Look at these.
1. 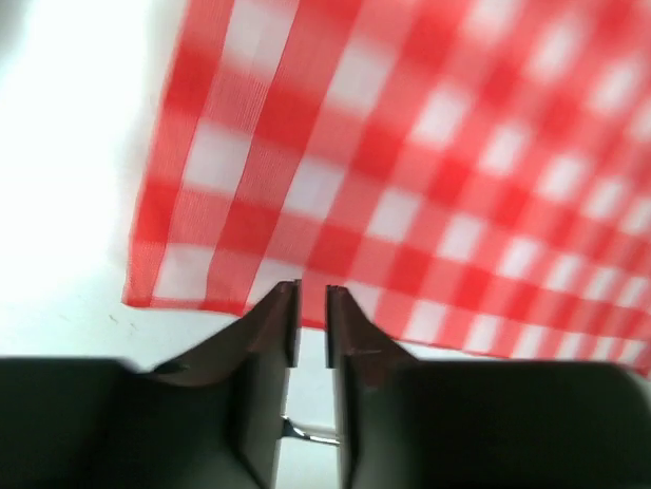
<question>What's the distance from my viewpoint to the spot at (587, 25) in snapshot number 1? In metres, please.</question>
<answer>Its depth is about 0.252 meters.</answer>
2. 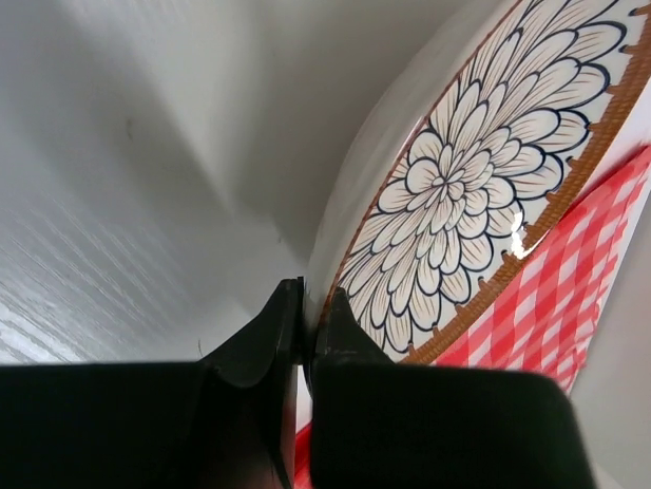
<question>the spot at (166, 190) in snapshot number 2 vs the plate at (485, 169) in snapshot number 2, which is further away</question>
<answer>Looks like the plate at (485, 169) in snapshot number 2.</answer>
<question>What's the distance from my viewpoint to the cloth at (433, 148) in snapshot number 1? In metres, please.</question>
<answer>Maybe 0.256 meters.</answer>
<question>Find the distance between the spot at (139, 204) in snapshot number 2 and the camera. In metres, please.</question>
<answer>Somewhere near 0.128 meters.</answer>
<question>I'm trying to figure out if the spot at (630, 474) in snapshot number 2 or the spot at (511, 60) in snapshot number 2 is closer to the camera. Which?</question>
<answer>The spot at (511, 60) in snapshot number 2 is nearer.</answer>
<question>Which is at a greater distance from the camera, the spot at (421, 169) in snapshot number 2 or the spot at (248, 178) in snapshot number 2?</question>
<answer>The spot at (421, 169) in snapshot number 2 is further.</answer>
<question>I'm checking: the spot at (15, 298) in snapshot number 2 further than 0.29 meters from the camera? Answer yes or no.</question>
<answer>no</answer>
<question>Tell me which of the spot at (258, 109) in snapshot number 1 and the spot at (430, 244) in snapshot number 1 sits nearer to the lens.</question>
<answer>The spot at (258, 109) in snapshot number 1 is closer.</answer>
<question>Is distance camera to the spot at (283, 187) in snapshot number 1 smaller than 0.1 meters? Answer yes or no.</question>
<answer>no</answer>
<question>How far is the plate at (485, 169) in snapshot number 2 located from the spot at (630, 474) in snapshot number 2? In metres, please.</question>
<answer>approx 0.974 meters</answer>
